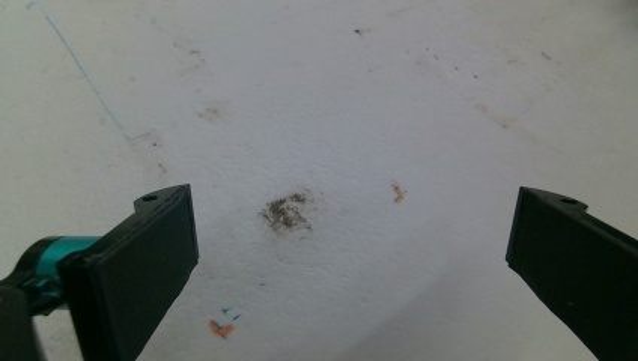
how far apart point 340,56 and point 316,59
Measure in m. Leave out the unit. 0.017
Which lies at the greater depth: point 6,223 or point 340,56? point 340,56
Pick the farther one: point 283,239 or point 54,71. point 54,71
How far into the scene is point 480,342, counting from the camera, in m? Leave out the unit. 0.130
